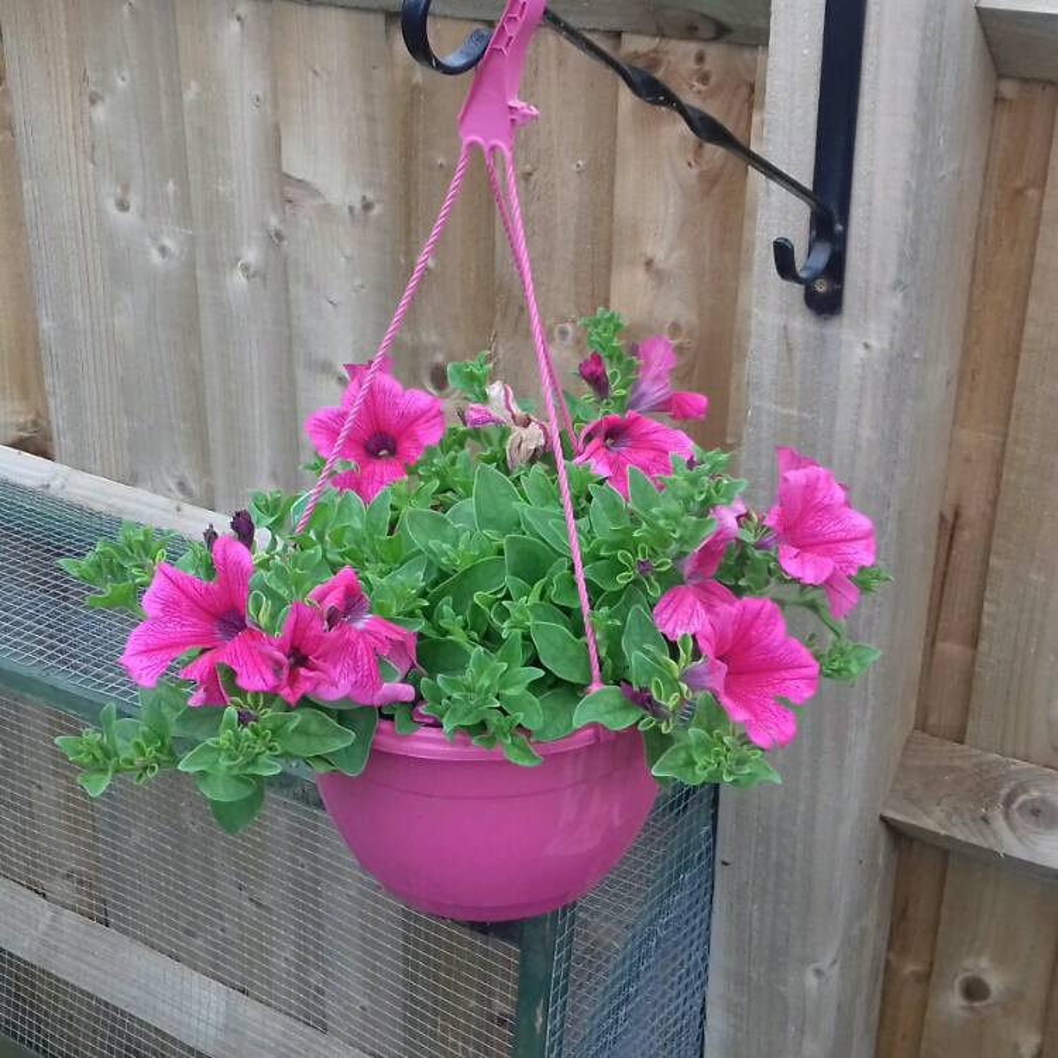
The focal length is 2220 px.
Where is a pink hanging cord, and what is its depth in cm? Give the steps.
Location: (549, 388)
Endpoints: (502, 151), (600, 684)
Span in pixels = √((600 - 502)² + (684 - 151)²) = 542 px
Real span ≈ 37.4 cm
Distance = focal length · real span / span in pixels = 2220 · 37.4 / 542 = 153.2 cm
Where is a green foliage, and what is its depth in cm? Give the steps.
Location: (470, 610)
Endpoints: (58, 739), (882, 570)
Span in pixels = √((882 - 58)² + (739 - 570)²) = 841 px
Real span ≈ 59.6 cm
Distance = focal length · real span / span in pixels = 2220 · 59.6 / 841 = 157.3 cm
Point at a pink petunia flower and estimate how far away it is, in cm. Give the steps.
Location: (202, 628)
Endpoints: (191, 703), (239, 543)
Span in pixels = √((239 - 191)² + (703 - 543)²) = 167 px
Real span ≈ 11.2 cm
Distance = focal length · real span / span in pixels = 2220 · 11.2 / 167 = 148.9 cm
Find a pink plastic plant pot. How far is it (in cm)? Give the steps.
Location: (493, 821)
Endpoints: (337, 827), (648, 813)
Span in pixels = √((648 - 337)² + (827 - 813)²) = 311 px
Real span ≈ 22.2 cm
Distance = focal length · real span / span in pixels = 2220 · 22.2 / 311 = 158.5 cm
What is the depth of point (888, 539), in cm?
184.3
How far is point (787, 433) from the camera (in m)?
1.862
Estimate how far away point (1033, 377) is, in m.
1.861
